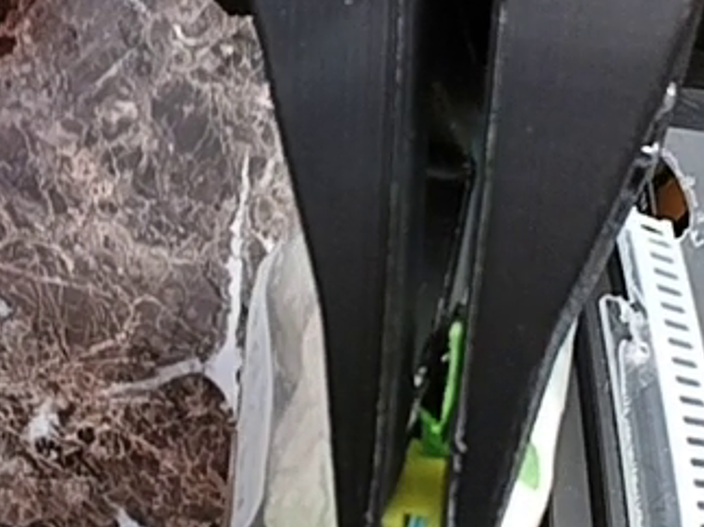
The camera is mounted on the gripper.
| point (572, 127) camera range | 7.0 cm |
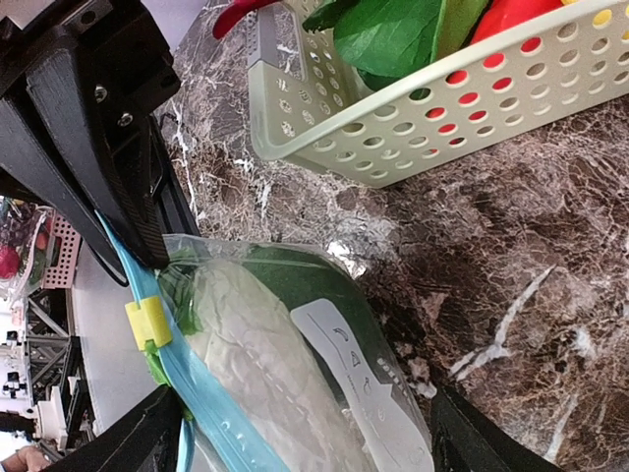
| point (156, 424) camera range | 7.5 cm |
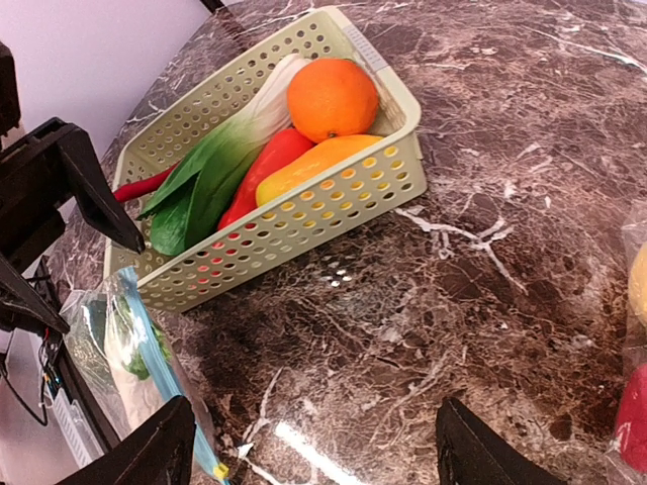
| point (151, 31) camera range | 63.2 cm |
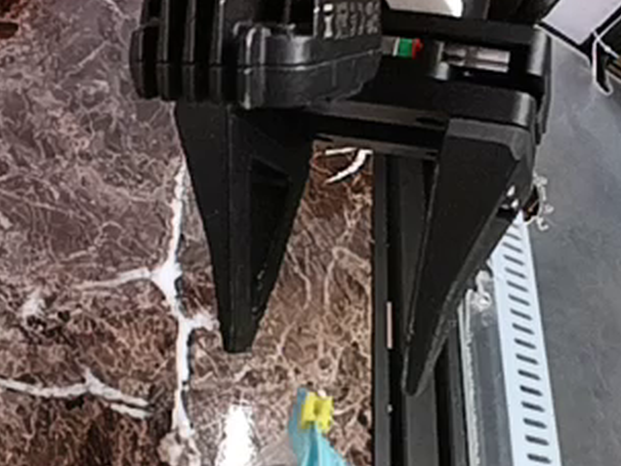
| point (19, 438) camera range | 25.1 cm |
